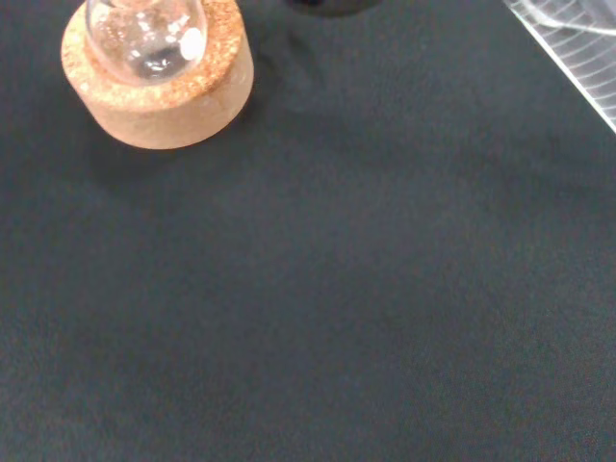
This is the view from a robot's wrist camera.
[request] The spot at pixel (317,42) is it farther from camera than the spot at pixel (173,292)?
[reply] yes
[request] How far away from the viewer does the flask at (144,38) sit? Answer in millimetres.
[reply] 240mm
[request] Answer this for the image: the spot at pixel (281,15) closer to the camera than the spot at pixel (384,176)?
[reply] no
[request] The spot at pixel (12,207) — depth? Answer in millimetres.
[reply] 259mm
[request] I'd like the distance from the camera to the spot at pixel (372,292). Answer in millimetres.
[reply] 233mm
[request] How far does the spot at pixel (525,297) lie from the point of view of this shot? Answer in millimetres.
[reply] 229mm
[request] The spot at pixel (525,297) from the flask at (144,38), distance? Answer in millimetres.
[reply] 183mm
